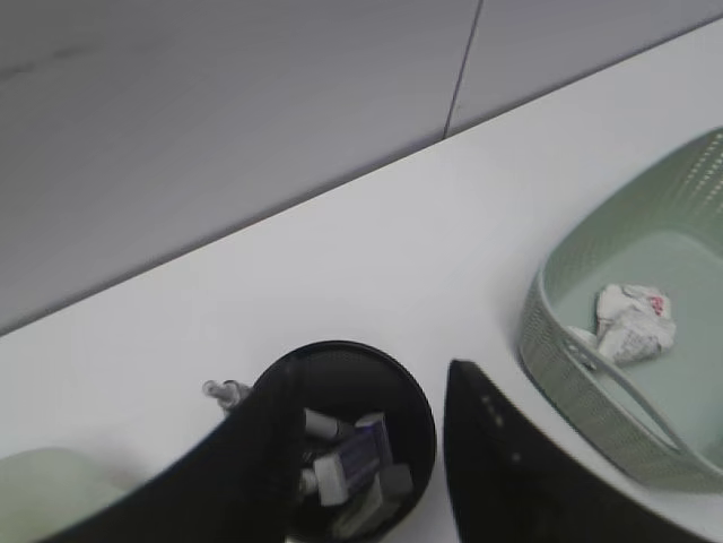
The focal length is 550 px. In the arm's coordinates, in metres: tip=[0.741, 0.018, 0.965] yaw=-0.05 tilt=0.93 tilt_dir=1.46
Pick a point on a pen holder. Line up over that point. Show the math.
Pen holder: at (339, 436)
Going straight down, the gripper lands at: (346, 487)
Gap right in the picture ≈ -0.003 m
Gap up in the picture ≈ 0.021 m
Picture right, in the arm's axes = (cos(yaw), sin(yaw)) = (cos(-0.05), sin(-0.05)) = (0.999, -0.050)
Picture up, in the arm's axes = (-sin(yaw), cos(yaw)) = (0.050, 0.999)
Move = gap right * picture right + gap up * picture up = -0.003 * (0.999, -0.050) + 0.021 * (0.050, 0.999) = (-0.002, 0.021) m
Target = tip + move = (0.741, 0.018) + (-0.002, 0.021) = (0.739, 0.039) m
Length of the move = sqrt((-0.002)^2 + 0.021^2) = 0.021 m
Already lined up (within 0.02 m)? 0.021 >= 0.02, so no
